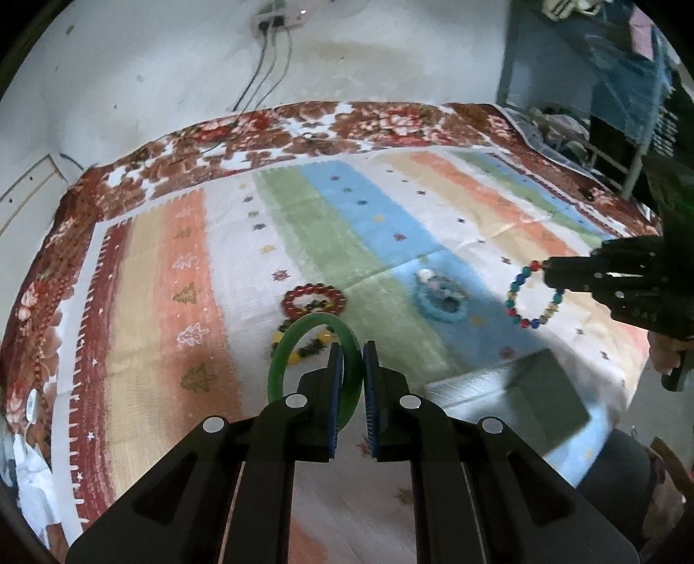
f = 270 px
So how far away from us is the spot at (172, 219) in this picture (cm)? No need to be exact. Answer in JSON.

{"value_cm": 43}

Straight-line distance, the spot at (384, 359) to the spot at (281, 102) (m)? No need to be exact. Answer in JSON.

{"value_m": 0.99}

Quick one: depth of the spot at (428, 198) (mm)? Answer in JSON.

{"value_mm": 512}

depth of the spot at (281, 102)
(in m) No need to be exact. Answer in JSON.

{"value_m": 0.81}

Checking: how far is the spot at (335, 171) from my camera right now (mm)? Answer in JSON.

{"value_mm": 579}

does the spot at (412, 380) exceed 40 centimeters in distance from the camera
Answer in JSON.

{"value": false}

